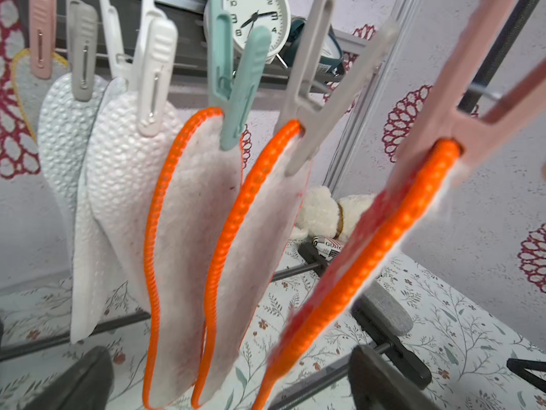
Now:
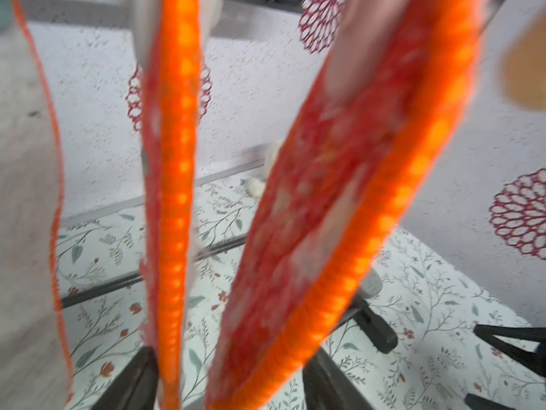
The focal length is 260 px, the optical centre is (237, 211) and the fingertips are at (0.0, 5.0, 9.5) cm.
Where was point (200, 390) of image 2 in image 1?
[246, 403]
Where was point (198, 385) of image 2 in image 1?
[245, 399]
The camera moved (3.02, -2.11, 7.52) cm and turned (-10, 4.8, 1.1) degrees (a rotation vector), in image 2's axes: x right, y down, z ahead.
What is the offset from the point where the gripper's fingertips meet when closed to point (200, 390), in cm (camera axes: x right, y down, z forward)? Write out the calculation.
Same point in image 1: (246, 403)
Lens distortion: small
Corrected for the turn = (246, 403) rotated by (10, -4.8, -1.1) degrees = (227, 340)
Parallax in y = 340 - 390 = -50 px
Pixels from centre = 340 - 211 = 129 px
Depth = (focal length * move down - pixels from centre * move ahead) / parallax = (260 * (-2.11) - 129 * 7.52) / (-50) = (-548.6 - 970.08) / (-50) = -1518.68 / (-50) = 30.4 cm
Right of the camera ~ -4.3 cm
Down from the camera ~ 19.6 cm
Offset = (right, down, depth) - fingertips = (-4.3, 19.6, 30.4) - (0.0, 5.0, 9.5) = (-4.3, 14.6, 20.9) cm
Is that point where the fingertips would close? no
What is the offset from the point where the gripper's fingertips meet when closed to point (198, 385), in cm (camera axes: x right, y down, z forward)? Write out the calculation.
Same point in image 1: (245, 399)
Lens distortion: small
Corrected for the turn = (245, 399) rotated by (10, -4.8, -1.1) degrees = (226, 337)
Parallax in y = 337 - 385 = -48 px
Pixels from centre = 337 - 211 = 126 px
Depth = (focal length * move down - pixels from centre * move ahead) / parallax = (260 * (-2.11) - 126 * 7.52) / (-48) = (-548.6 - 947.52) / (-48) = -1496.12 / (-48) = 31.2 cm
Right of the camera ~ -4.6 cm
Down from the camera ~ 19.6 cm
Offset = (right, down, depth) - fingertips = (-4.6, 19.6, 31.2) - (0.0, 5.0, 9.5) = (-4.6, 14.6, 21.7) cm
Is that point where the fingertips would close? no
